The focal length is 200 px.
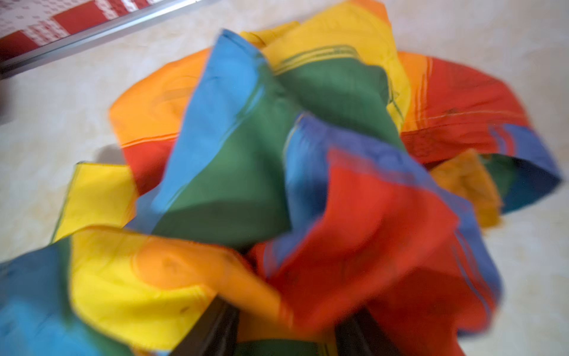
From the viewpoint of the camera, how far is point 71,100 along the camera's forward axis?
0.724 ft

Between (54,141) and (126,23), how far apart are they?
151 mm

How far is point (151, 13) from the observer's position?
0.238 meters

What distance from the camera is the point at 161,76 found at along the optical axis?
0.474 feet

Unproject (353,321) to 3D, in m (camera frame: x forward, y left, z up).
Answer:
(0.067, -0.022, -0.046)

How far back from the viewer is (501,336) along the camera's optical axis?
0.414 feet

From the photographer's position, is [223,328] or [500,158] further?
[500,158]

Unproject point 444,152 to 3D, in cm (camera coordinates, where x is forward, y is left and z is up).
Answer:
(11.2, -8.8, 1.1)

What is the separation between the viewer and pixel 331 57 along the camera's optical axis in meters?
0.096

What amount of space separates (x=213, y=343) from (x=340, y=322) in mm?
41

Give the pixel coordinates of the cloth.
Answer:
[246,154]

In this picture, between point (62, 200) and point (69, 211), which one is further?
point (62, 200)

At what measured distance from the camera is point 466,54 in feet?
0.523

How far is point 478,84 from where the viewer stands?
11.7 centimetres

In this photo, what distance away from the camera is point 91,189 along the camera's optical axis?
0.563 feet

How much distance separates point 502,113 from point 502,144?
0.018 metres

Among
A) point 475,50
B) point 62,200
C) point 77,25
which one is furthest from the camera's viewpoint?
point 77,25

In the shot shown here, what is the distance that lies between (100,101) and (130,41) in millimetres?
71
